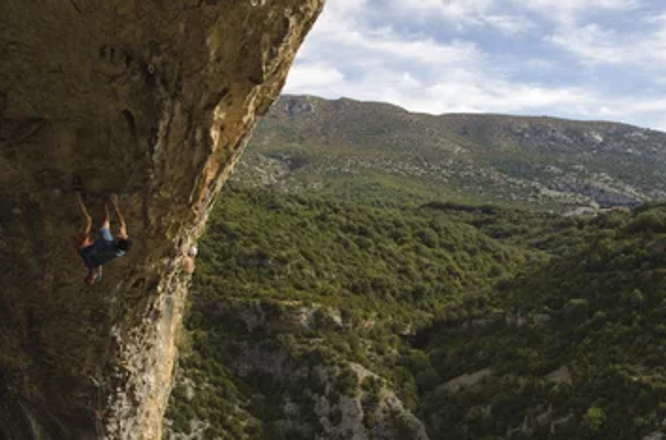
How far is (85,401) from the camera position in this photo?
11.0 metres

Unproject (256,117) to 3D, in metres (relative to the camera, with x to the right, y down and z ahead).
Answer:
(-1.19, -1.63, 10.62)

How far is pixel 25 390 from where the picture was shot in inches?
437

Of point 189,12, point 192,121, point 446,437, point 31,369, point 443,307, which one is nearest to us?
point 189,12

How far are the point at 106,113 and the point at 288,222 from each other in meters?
46.2

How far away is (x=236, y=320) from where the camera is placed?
4063 cm

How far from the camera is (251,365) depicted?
39.5m

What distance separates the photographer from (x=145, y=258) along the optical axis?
1000 cm

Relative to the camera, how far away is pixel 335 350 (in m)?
38.9

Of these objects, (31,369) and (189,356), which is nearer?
(31,369)

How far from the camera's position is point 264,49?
27.5 feet

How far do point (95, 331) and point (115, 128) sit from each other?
12.2ft

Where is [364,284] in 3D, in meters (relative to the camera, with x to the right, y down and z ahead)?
(2.37, 4.83, 48.51)

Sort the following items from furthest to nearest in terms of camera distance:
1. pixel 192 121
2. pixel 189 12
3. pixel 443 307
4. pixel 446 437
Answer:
pixel 443 307 → pixel 446 437 → pixel 192 121 → pixel 189 12

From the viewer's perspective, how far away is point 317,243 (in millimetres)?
52316

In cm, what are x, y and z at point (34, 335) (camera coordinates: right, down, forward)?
(-451, 177, 1046)

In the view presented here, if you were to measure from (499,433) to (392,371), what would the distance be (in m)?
9.02

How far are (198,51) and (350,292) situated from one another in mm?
40120

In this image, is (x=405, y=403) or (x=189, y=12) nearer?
(x=189, y=12)

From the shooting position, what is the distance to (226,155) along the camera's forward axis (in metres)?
10.3

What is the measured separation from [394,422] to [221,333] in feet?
39.0

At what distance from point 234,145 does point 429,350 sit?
35516mm

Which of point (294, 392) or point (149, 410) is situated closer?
point (149, 410)
